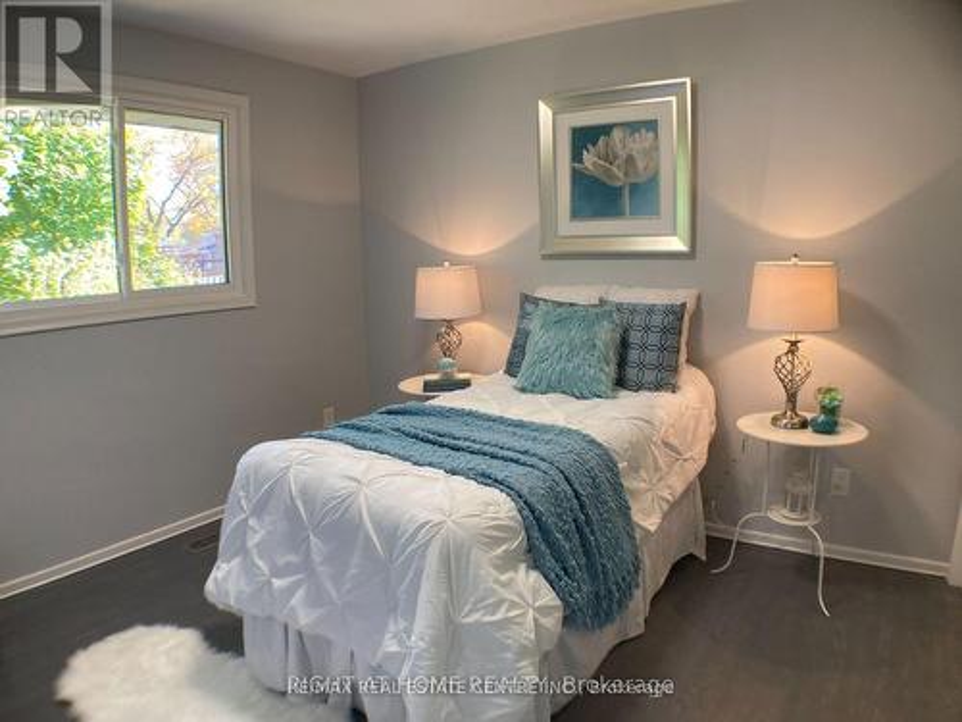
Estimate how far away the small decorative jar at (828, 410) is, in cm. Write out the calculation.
Opposite edges: (829, 386), (823, 434)
Real size ≈ 18.8 cm
Size in pixels = √((829 − 823)² + (434 − 386)²) = 48 px
Focal length ≈ 720 px
Distance from the camera = focal length × real size ÷ size in pixels = 720 × 18.8 ÷ 48 = 282.0 cm
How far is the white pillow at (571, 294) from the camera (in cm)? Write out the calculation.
Opposite edges: (533, 294), (605, 294)
Real size ≈ 35.0 cm
Size in pixels = 605 − 533 = 72 px
Distance from the camera = focal length × real size ÷ size in pixels = 720 × 35.0 ÷ 72 = 350.0 cm
